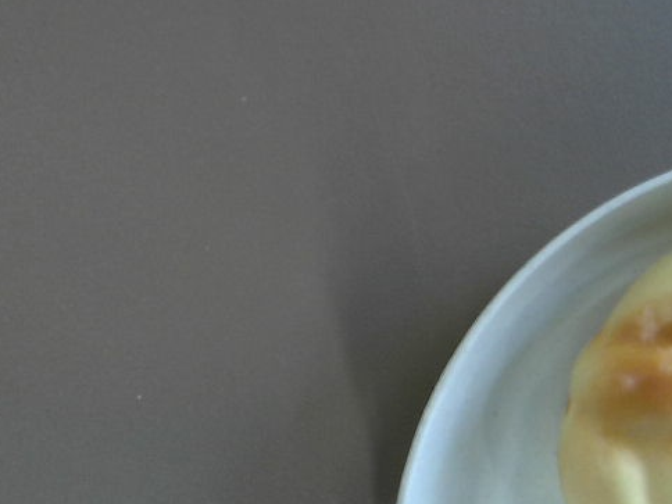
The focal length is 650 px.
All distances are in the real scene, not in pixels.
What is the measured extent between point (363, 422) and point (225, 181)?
0.07 metres

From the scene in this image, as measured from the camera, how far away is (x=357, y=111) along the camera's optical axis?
0.17 meters

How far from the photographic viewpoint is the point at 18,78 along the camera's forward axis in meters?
0.17

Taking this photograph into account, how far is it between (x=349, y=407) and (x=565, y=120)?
97mm

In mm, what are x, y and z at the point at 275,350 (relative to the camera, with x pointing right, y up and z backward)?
(-16, -26, -173)

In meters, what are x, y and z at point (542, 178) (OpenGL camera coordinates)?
(0.056, 0.020, -0.173)

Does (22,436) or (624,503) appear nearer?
(624,503)

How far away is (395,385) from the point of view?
17.3 centimetres

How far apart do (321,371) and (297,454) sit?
0.075 feet

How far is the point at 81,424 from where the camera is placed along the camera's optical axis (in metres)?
0.17

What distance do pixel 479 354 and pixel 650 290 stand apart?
4.2cm

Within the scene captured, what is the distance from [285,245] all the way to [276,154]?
24mm

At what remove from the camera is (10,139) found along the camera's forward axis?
172 mm

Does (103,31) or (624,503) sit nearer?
(624,503)

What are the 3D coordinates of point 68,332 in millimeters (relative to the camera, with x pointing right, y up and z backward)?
(-71, -21, -173)

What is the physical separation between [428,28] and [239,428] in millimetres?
118

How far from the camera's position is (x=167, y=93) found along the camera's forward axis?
0.17 meters

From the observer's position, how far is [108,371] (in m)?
0.17

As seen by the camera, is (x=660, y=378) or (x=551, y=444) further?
(x=551, y=444)

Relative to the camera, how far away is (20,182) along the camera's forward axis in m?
0.17

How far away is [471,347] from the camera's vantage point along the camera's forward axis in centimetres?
15.5
